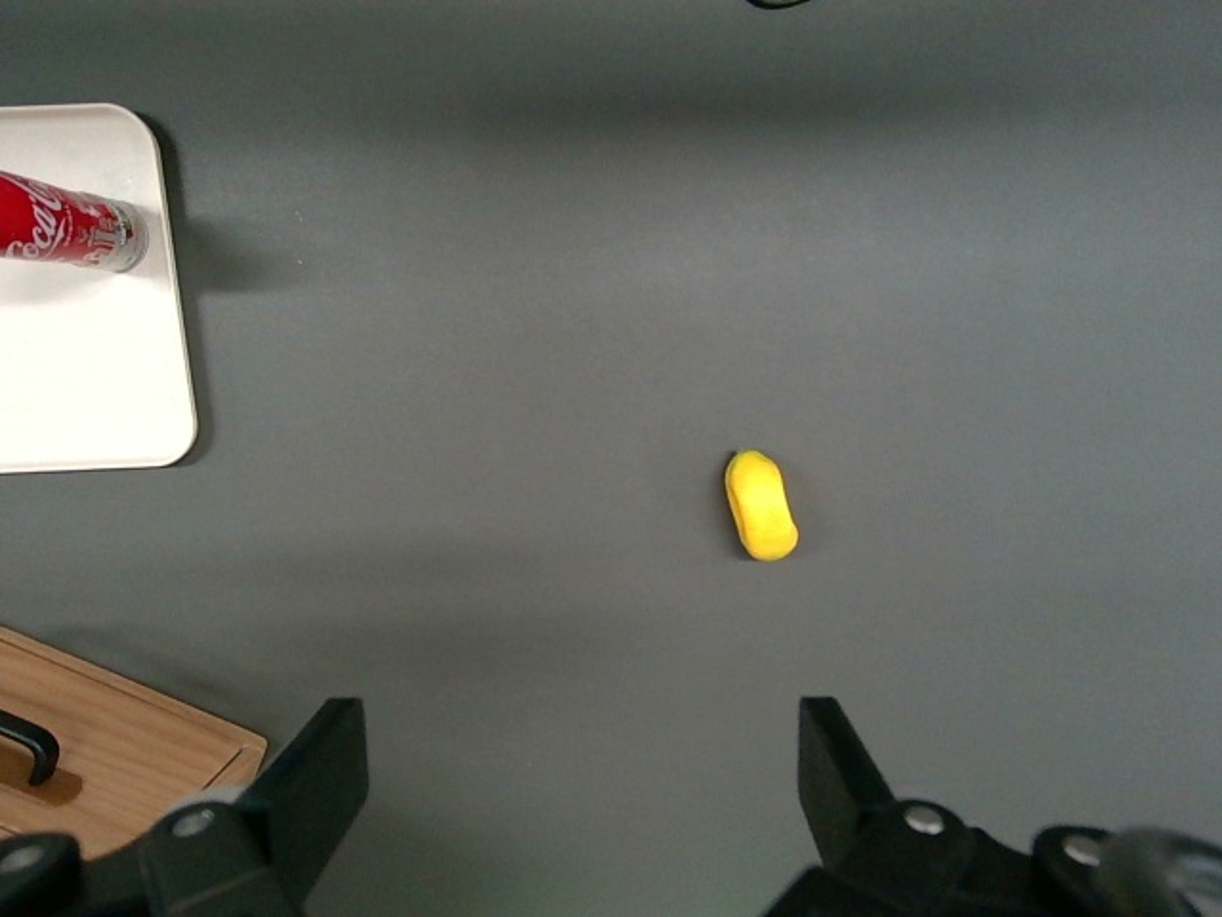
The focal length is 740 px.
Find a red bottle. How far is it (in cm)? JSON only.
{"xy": [48, 224], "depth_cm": 45.7}
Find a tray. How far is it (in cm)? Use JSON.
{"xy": [96, 373], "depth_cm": 56.5}
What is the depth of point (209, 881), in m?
0.086
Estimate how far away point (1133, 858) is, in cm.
8.5
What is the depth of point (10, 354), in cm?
56.2
